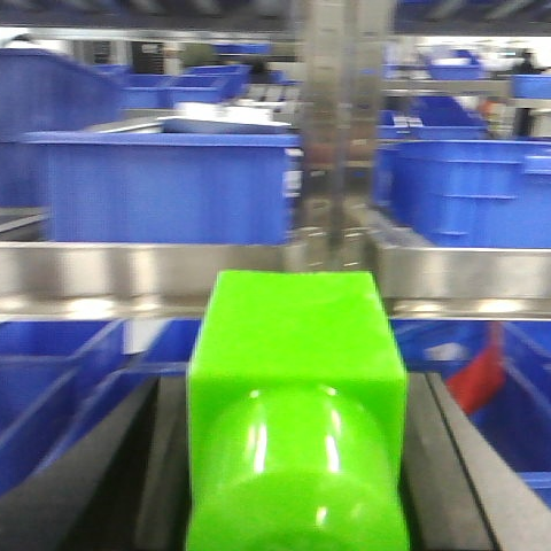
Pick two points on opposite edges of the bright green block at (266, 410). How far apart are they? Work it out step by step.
Real size ~ 3.2 cm
Edge pixels: (188, 410), (404, 410)
Size in pixels = 404 - 188 = 216 px
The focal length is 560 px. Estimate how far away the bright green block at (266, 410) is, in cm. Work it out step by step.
Depth = focal length * real size / size in pixels = 560 * 3.2 / 216 = 8.3 cm
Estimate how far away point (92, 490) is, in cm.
7.6
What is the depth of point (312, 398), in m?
0.083
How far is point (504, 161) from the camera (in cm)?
79.6
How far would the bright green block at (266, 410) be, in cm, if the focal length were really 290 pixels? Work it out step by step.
Depth = focal length * real size / size in pixels = 290 * 3.2 / 216 = 4.3 cm
